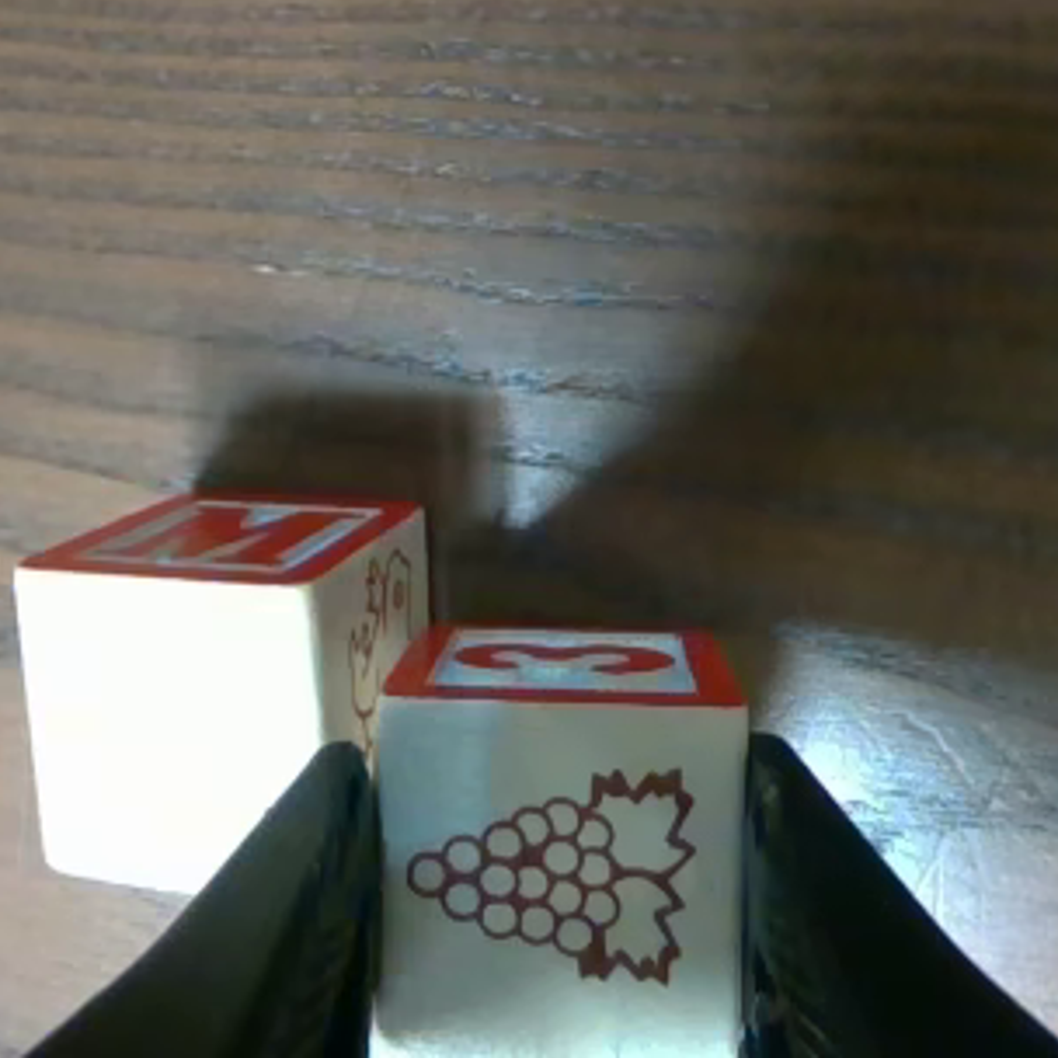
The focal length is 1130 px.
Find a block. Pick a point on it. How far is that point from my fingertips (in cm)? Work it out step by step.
Where the fingertips would meet: at (533, 841), depth: about 9.5 cm
Block: at (565, 732), depth: about 8.6 cm
Ahead = object depth - fingertip depth = 8.6 - 9.5 = -0.9 cm
Right of the fingertips: about 0.2 cm
Down from the fingertips: about -1.2 cm
Distance = sqrt(ahead^2 + right^2 + down^2) = sqrt((-0.9)^2 + 0.2^2 + (-1.2)^2) = 1.5 cm
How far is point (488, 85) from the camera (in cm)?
11.3
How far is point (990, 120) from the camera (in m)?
0.10
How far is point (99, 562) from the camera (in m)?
0.10
